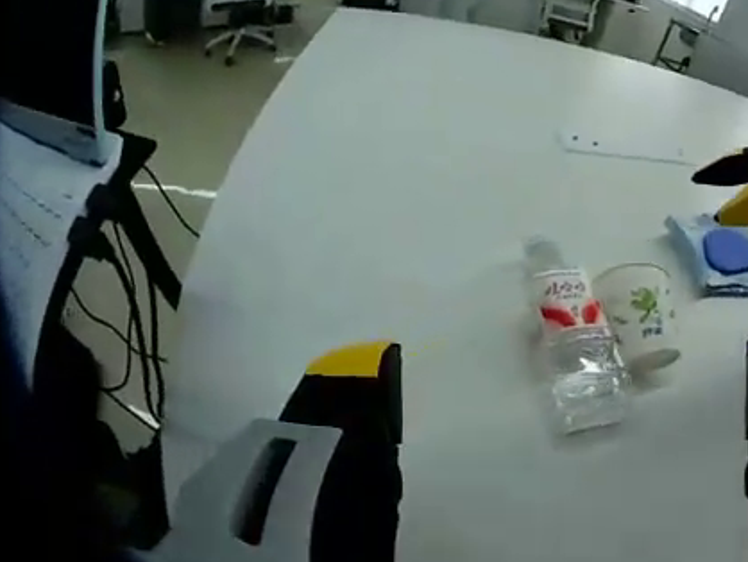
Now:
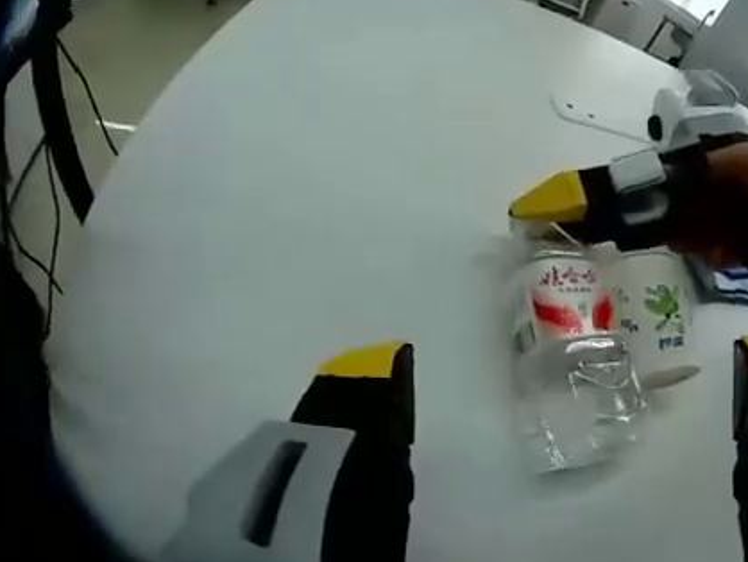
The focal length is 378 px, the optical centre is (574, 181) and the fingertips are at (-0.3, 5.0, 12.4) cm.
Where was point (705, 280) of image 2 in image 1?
[700, 278]
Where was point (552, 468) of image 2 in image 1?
[567, 431]
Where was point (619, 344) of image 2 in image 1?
[614, 335]
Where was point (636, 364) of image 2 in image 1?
[623, 349]
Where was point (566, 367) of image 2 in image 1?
[569, 353]
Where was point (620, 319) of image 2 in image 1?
[611, 316]
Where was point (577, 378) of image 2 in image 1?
[583, 362]
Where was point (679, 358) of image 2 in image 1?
[658, 344]
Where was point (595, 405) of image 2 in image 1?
[596, 382]
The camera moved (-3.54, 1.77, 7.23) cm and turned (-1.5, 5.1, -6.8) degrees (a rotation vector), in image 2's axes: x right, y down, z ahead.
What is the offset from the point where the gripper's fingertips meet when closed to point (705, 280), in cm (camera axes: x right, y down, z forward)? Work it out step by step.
Same point in image 1: (700, 278)
Lens distortion: small
Corrected for the turn = (700, 278) rotated by (1.5, -5.1, 6.8) degrees = (652, 277)
Parallax in x = 652 − 705 = -53 px
Pixels from centre = 652 − 574 = 78 px
Depth = (focal length × move right − pixels from centre × move ahead) ÷ parallax = (378 × (-3.54) − 78 × 7.23) ÷ (-53) = (-1338.12 − 563.94) ÷ (-53) = -1902.06 ÷ (-53) = 35.9 cm
Right of the camera ≈ 13.4 cm
Down from the camera ≈ 10.1 cm
Offset = (right, down, depth) − fingertips = (13.4, 10.1, 35.9) − (-0.3, 5.0, 12.4) = (13.7, 5.1, 23.5) cm
Would closing now pinch that exact spot? no
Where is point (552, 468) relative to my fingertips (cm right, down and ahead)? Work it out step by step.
Same point in image 1: (567, 431)
Lens distortion: too large to triangulate
Estimated depth ≈ 15.6 cm
Right of the camera ≈ -1.2 cm
Down from the camera ≈ 15.1 cm
Offset = (right, down, depth) − fingertips = (-1.2, 15.1, 15.6) − (-0.3, 5.0, 12.4) = (-0.9, 10.1, 3.2) cm
Would closing now pinch that exact spot? no
